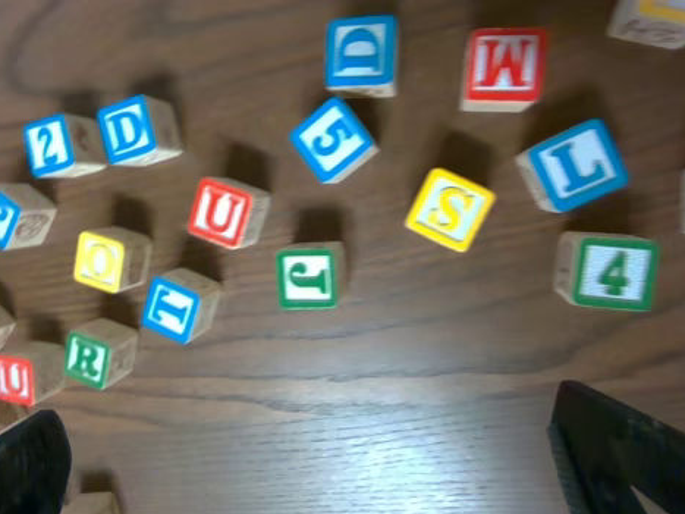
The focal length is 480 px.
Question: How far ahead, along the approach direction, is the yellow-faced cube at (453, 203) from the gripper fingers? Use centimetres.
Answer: Close to 13.4 centimetres.

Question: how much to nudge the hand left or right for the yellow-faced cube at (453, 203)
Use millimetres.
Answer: Roughly 71 millimetres right.

